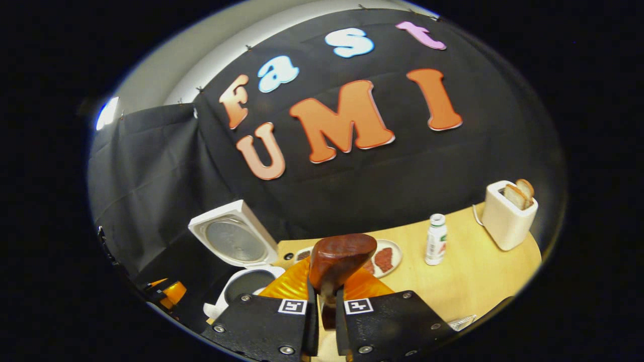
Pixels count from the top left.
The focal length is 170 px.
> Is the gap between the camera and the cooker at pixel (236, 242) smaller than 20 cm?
no
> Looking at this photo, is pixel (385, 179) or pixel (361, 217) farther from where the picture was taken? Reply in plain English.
pixel (361, 217)
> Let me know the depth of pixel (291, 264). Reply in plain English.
Maybe 64.6 cm.
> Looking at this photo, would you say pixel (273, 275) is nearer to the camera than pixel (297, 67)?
yes
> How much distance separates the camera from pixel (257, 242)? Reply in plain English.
About 37.8 cm from the camera.
